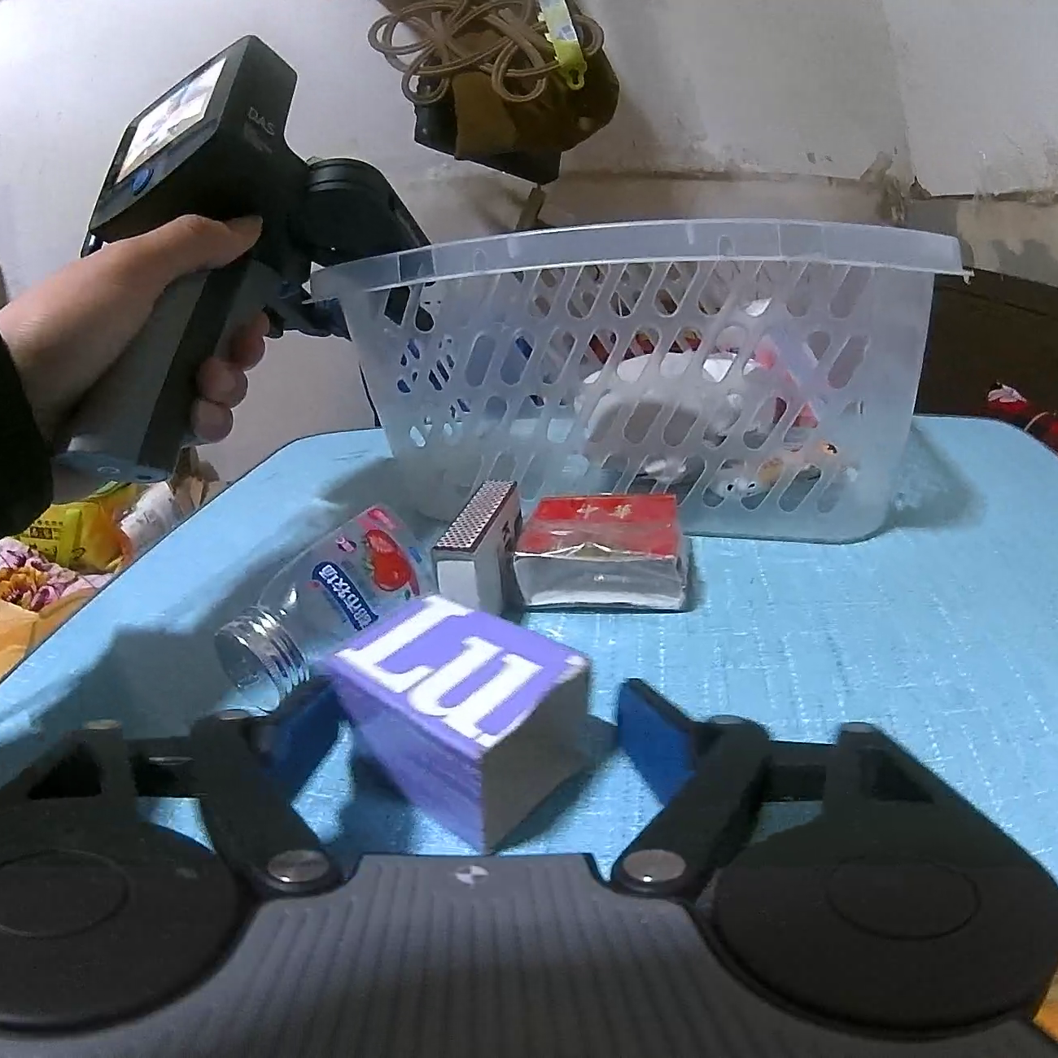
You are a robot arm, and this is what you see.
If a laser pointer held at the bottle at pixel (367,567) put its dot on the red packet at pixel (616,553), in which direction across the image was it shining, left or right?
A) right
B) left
A) right
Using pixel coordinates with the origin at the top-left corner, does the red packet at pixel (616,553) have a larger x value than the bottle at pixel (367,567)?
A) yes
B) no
A) yes
